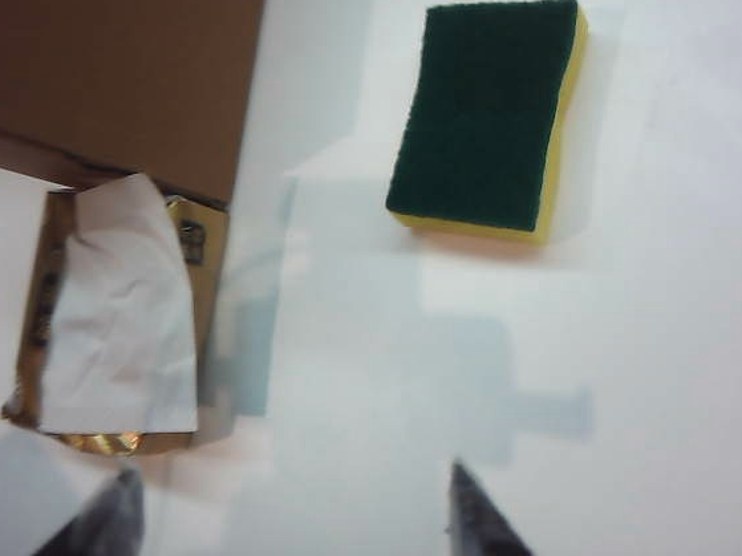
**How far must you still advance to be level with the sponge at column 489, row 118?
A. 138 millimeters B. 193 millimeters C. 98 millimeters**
B

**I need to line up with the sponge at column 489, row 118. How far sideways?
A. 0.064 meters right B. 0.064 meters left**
A

